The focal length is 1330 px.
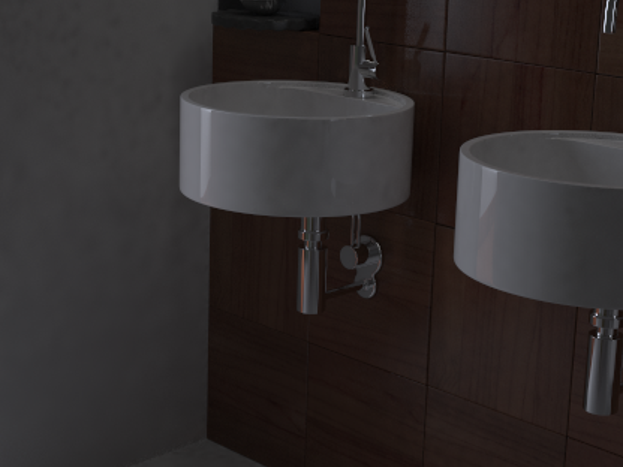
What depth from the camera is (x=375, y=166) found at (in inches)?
87.5

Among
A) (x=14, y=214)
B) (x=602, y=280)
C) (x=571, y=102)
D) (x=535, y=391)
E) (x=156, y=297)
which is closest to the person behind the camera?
(x=602, y=280)

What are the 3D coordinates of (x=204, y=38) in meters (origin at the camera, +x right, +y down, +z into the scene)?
(-0.23, -0.41, 2.78)

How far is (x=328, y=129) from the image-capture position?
2.16 metres

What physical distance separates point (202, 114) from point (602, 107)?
660 millimetres

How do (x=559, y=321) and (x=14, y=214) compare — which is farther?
(x=14, y=214)

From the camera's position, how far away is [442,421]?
2.52 metres

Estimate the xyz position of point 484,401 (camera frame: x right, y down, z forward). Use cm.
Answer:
(32, 31, 244)

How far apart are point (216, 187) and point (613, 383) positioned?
0.72 m

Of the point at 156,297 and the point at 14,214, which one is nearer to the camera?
the point at 14,214

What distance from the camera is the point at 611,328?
2.00 meters

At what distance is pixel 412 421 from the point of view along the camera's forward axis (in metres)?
2.57

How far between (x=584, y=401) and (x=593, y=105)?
0.48 meters

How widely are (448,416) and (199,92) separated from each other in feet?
2.50

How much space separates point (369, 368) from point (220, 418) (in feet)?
1.63

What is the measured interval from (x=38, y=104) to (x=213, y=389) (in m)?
0.81

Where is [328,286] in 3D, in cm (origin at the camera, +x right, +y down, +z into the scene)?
(3, 11, 267)

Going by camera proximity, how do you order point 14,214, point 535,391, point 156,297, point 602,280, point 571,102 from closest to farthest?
point 602,280 < point 571,102 < point 535,391 < point 14,214 < point 156,297

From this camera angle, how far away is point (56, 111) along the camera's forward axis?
2556mm

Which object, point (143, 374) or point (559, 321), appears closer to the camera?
point (559, 321)

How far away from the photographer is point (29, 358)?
104 inches

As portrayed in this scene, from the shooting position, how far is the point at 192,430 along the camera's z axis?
3.00 m

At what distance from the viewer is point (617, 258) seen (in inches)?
68.9
